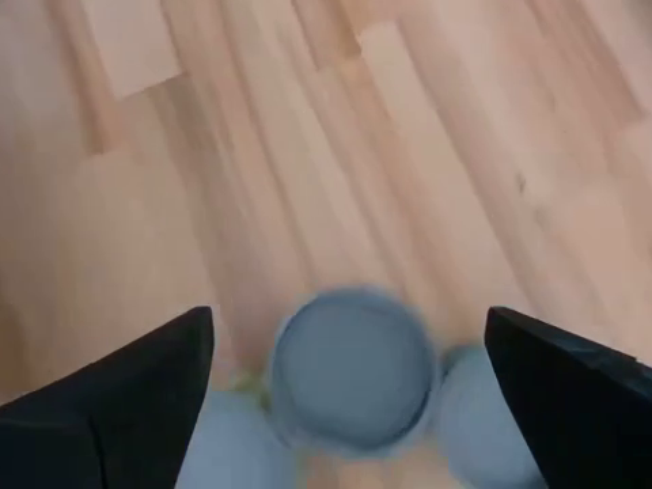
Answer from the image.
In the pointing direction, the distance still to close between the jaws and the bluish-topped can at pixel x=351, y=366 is 51 mm.
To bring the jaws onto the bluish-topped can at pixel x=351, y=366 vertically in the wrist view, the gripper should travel 50 mm down.
